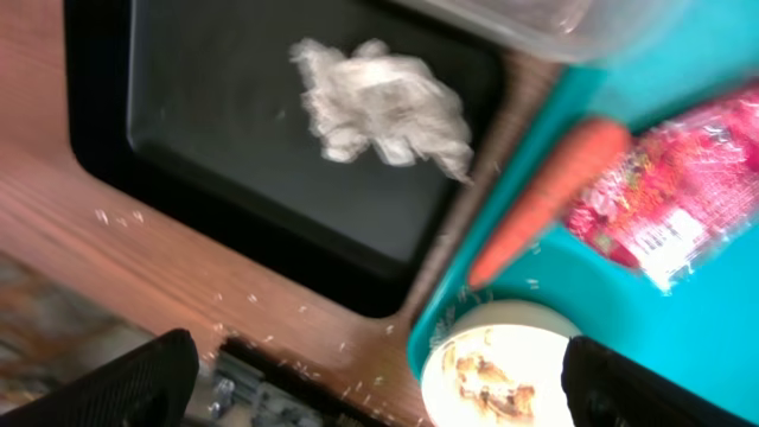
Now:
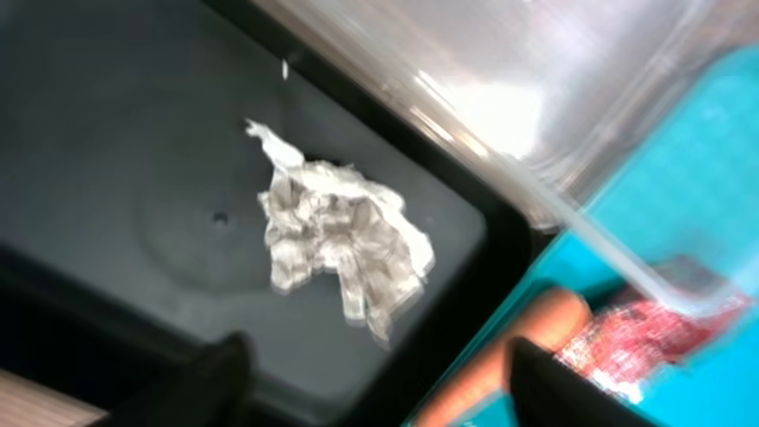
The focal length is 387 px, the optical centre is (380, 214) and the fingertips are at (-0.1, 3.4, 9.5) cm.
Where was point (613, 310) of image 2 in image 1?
[670, 127]
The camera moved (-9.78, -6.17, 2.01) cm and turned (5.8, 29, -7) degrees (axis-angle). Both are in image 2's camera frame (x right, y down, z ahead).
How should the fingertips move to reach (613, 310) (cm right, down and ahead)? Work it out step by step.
In image 1: (670, 127)
Lens distortion: small
Without the rotation = (670, 127) rotated by (-5.8, -29, 7) degrees = (436, 199)
Parallax in x = 436 − 613 = -177 px
Pixels from centre = 436 − 380 = 56 px
Depth = (focal length × move right − pixels from centre × move ahead) / parallax = (387 × (-9.78) − 56 × 2.01) / (-177) = (-3784.86 − 112.56) / (-177) = -3897.42 / (-177) = 22.0 cm
Right of the camera ≈ 13.4 cm
Down from the camera ≈ 5.5 cm
From the fingertips = (right, down, depth) − fingertips = (13.4, 5.5, 22.0) − (-0.1, 3.4, 9.5) = (13.5, 2.1, 12.5) cm
Would closing now pinch that exact spot? no
